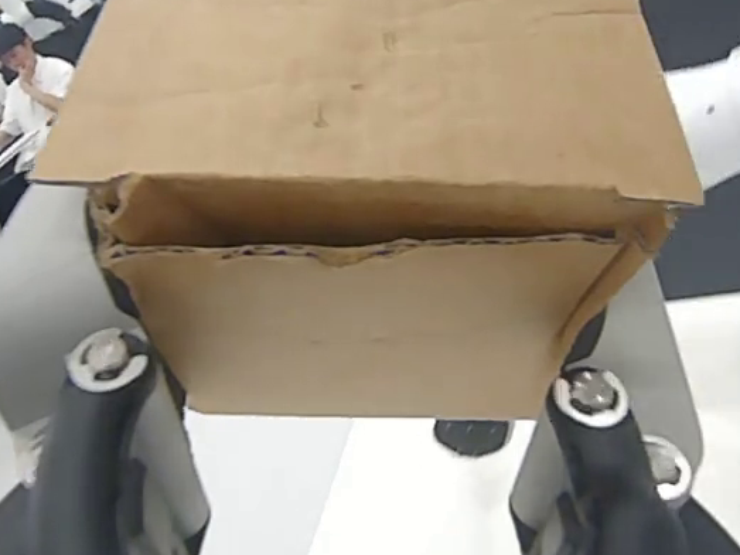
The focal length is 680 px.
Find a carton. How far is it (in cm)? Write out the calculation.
Position in the image: (361, 150)
Endpoints: (52, 131), (686, 144)
Apparent size = √((686 − 52)² + (144 − 131)²) = 634 px
Physical size ≈ 8.3 cm
Distance from the camera = focal length × physical size / apparent size = 680 × 8.3 / 634 = 8.9 cm
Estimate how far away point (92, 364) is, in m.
0.084
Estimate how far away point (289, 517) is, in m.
1.695
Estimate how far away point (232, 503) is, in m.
1.814
